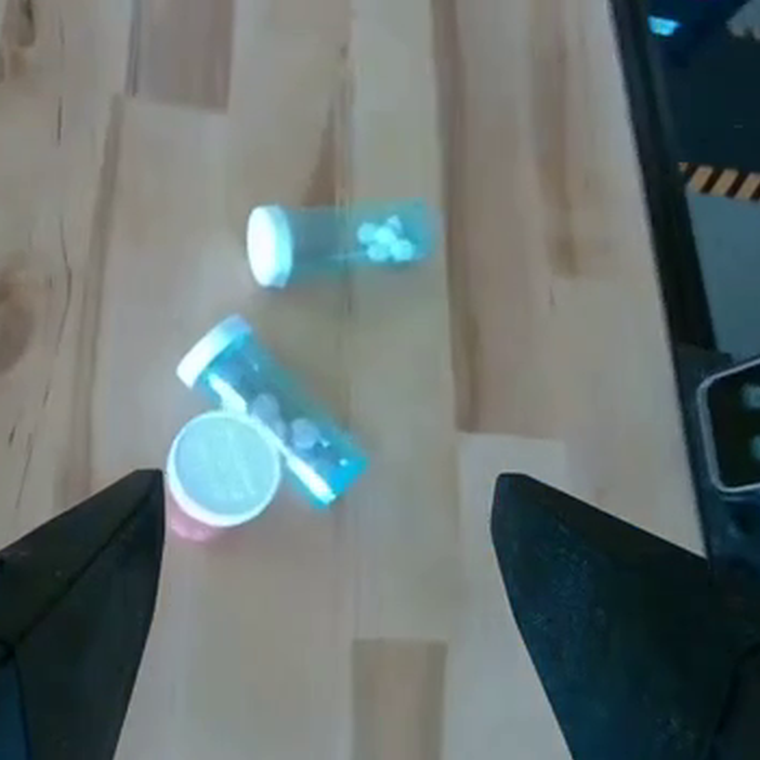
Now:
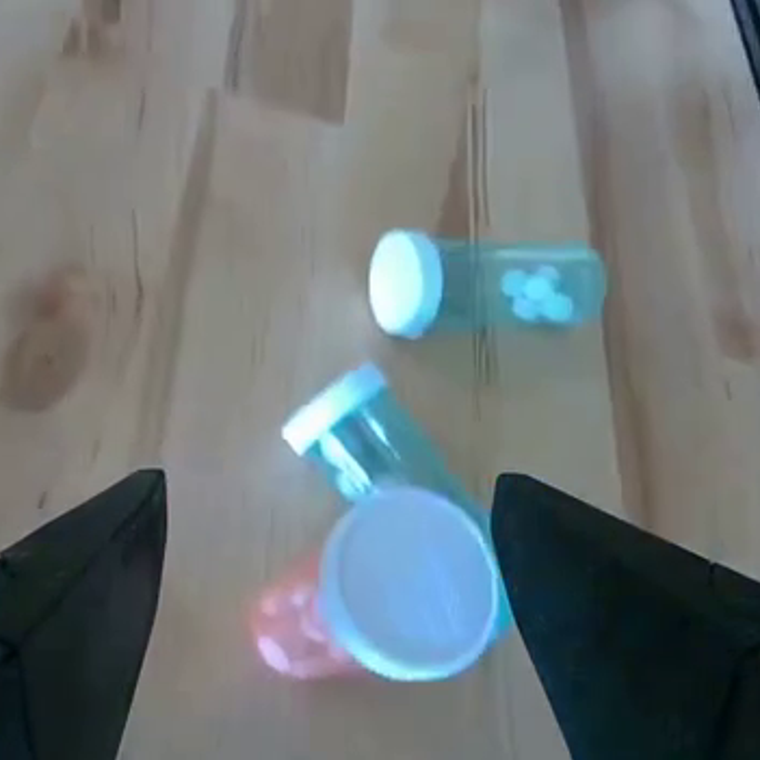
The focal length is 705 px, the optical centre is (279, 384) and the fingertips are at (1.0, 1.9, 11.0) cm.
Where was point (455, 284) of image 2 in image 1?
[311, 242]
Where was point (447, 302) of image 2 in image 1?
[306, 256]
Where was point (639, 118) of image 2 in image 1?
[497, 65]
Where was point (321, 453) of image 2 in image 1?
[208, 384]
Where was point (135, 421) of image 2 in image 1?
[73, 371]
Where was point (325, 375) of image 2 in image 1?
[209, 325]
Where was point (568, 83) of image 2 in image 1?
[431, 44]
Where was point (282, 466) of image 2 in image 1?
[182, 395]
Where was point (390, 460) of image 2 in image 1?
[258, 385]
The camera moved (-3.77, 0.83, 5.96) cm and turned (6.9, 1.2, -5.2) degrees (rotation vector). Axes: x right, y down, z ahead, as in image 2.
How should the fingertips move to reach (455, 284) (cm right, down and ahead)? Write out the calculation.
In image 1: (311, 242)
Lens distortion: small
With the camera's turn undone = (311, 242) rotated by (-6.9, -1.2, 5.2) degrees = (305, 331)
Disparity in x = 305 - 455 = -150 px
Pixels from centre = 305 - 279 = 26 px
Depth = (focal length * move right - pixels from centre * move ahead) / disparity = (705 * (-3.77) - 26 * 5.96) / (-150) = (-2657.85 - 154.96) / (-150) = -2812.81 / (-150) = 18.8 cm
Right of the camera = (x - centre x) * depth / focal length = (455 - 279) * 18.8 / 705 = 4.7 cm
Down from the camera = (y - centre y) * depth / focal length = (284 - 384) * 18.8 / 705 = -2.7 cm
Offset = (right, down, depth) - fingertips = (4.7, -2.7, 18.8) - (1.0, 1.9, 11.0) = (3.7, -4.6, 7.8) cm
Between the fingers? no
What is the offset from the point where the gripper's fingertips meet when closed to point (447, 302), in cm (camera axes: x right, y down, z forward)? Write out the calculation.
In image 1: (306, 256)
Lens distortion: small
With the camera's turn undone = (306, 256) rotated by (-6.9, -1.2, 5.2) degrees = (298, 344)
Disparity in x = 298 - 447 = -149 px
Pixels from centre = 298 - 279 = 19 px
Depth = (focal length * move right - pixels from centre * move ahead) / disparity = (705 * (-3.77) - 19 * 5.96) / (-149) = (-2657.85 - 113.24) / (-149) = -2771.09 / (-149) = 18.6 cm
Right of the camera = (x - centre x) * depth / focal length = (447 - 279) * 18.6 / 705 = 4.4 cm
Down from the camera = (y - centre y) * depth / focal length = (302 - 384) * 18.6 / 705 = -2.2 cm
Offset = (right, down, depth) - fingertips = (4.4, -2.2, 18.6) - (1.0, 1.9, 11.0) = (3.4, -4.1, 7.6) cm
Between the fingers? no
